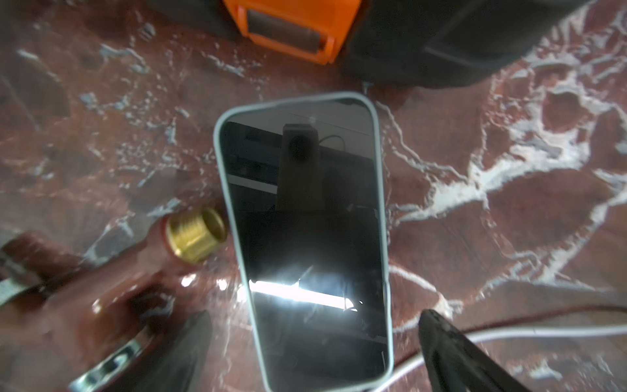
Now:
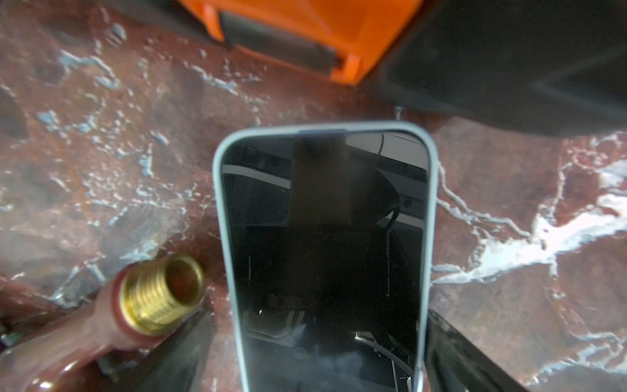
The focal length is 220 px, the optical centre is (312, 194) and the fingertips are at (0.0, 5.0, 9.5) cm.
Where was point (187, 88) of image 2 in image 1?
[204, 72]
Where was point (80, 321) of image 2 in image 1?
[131, 256]
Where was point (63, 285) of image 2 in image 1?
[96, 243]
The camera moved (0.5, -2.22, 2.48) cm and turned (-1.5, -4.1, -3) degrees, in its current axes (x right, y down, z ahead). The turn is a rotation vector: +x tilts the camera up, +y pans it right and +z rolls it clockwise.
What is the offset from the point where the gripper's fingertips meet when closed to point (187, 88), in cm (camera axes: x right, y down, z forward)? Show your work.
In image 1: (204, 72)
Lens distortion: small
With the camera's turn undone = (204, 72) rotated by (1.5, 4.1, 3) degrees = (228, 63)
Shift in x = 228 − 187 = 41 px
Pixels from centre = 228 − 312 = -84 px
Depth = (focal length × move right − pixels from centre × move ahead) ÷ shift = (220 × 0.5 − (-84) × 2.48) ÷ 41 = (110 − (-208.32)) ÷ 41 = 318.32 ÷ 41 = 7.8 cm
Right of the camera ≈ -4.4 cm
Down from the camera ≈ -3.5 cm
Offset = (right, down, depth) − fingertips = (-4.4, -3.5, 7.8) − (0.0, 5.0, 9.5) = (-4.4, -8.5, -1.7) cm
Between the fingers? no
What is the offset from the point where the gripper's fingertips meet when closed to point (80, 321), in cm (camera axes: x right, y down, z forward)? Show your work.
In image 1: (131, 256)
Lens distortion: small
With the camera's turn undone = (131, 256) rotated by (1.5, 4.1, 3) degrees = (154, 238)
Shift in y = 238 − 321 = -83 px
Pixels from centre = 238 − 194 = 44 px
Depth = (focal length × move down − pixels from centre × move ahead) ÷ shift = (220 × (-2.22) − 44 × 2.48) ÷ (-83) = (-488.4 − 109.12) ÷ (-83) = -597.52 ÷ (-83) = 7.2 cm
Right of the camera ≈ -7.7 cm
Down from the camera ≈ 3.9 cm
Offset = (right, down, depth) − fingertips = (-7.7, 3.9, 7.2) − (0.0, 5.0, 9.5) = (-7.7, -1.1, -2.3) cm
Between the fingers? no
